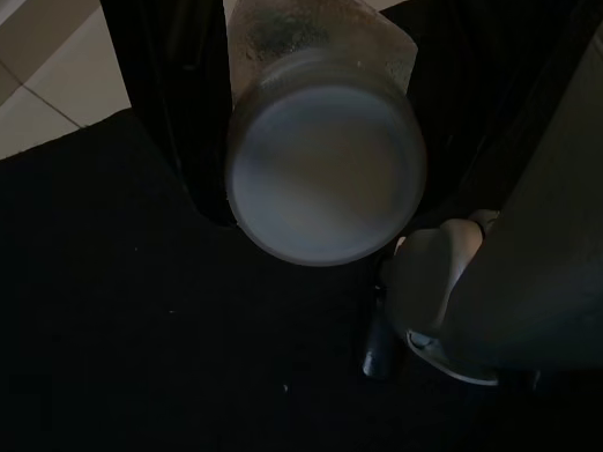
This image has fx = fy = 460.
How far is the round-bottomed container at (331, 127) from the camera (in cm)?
7.8
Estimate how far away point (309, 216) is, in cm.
8.5
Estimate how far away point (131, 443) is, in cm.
53.1
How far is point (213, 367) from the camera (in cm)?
54.3
